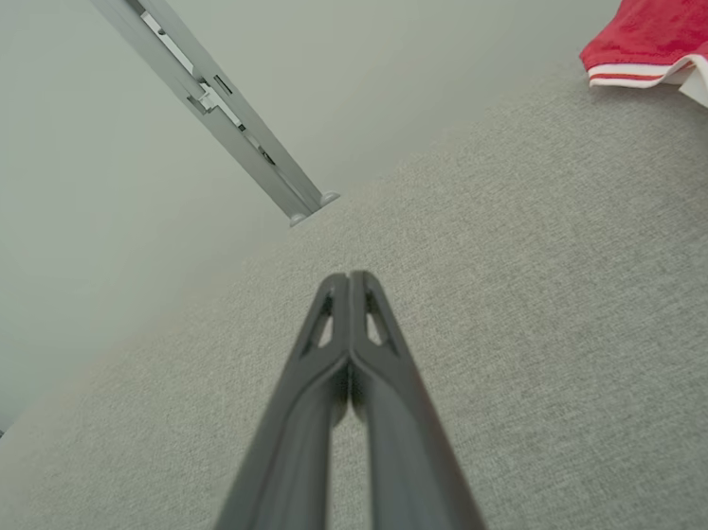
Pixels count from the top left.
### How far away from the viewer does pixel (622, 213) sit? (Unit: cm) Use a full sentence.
Along the camera's viewing axis, pixel (622, 213) is 23.5 cm out.

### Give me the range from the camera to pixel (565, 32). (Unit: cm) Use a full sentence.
Measured from the camera, pixel (565, 32) is 69.2 cm away.

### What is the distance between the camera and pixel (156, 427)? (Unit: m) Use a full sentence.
Pixel (156, 427) lies at roughly 0.347 m from the camera.

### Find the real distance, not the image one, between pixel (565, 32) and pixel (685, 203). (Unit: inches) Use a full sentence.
The direct distance between pixel (565, 32) and pixel (685, 203) works out to 23.4 in.

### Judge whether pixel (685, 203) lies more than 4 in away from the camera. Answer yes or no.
yes

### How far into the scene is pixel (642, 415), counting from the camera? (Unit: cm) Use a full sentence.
Along the camera's viewing axis, pixel (642, 415) is 17.2 cm out.

